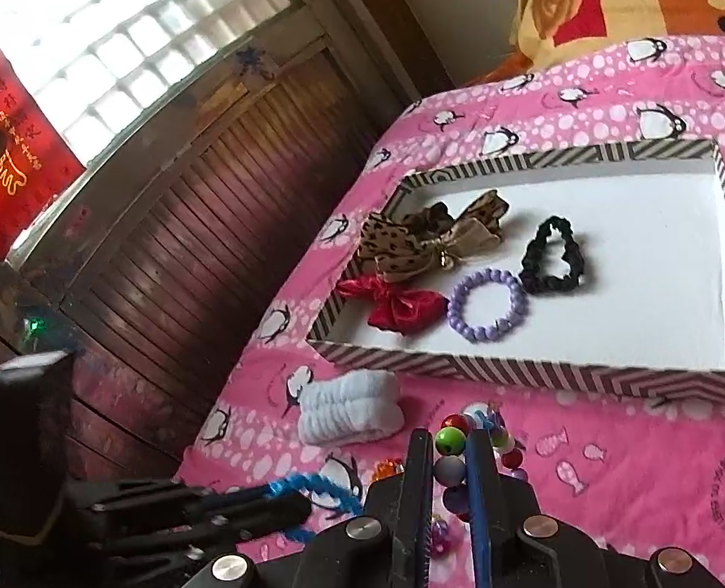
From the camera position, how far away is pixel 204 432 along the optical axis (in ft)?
1.439

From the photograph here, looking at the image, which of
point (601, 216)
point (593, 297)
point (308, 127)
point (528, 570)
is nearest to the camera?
point (528, 570)

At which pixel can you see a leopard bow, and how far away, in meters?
(428, 242), 0.386 meters

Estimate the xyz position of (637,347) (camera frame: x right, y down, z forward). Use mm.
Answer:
(171, 31, 230)

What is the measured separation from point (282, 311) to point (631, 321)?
367 mm

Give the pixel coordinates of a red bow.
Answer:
[397, 305]

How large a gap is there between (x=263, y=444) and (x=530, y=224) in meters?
0.310

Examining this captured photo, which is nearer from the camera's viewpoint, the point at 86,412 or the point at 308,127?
the point at 86,412

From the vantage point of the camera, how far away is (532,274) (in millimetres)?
311

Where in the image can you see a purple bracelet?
[487, 303]

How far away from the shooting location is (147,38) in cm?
49.7

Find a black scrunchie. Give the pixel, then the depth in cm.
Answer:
(553, 254), 32.2 cm

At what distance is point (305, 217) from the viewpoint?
0.729 m

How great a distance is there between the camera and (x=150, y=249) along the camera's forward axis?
535mm

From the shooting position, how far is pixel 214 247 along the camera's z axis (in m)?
0.608

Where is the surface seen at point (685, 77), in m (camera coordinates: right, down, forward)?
(0.338, -0.255, 0.336)

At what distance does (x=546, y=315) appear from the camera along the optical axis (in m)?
0.288

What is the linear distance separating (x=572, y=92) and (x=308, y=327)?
418mm

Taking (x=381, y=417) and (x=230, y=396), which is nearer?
(x=381, y=417)

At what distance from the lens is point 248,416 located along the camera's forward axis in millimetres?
409

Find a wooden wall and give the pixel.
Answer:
(211,227)

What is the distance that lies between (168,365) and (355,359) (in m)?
0.339
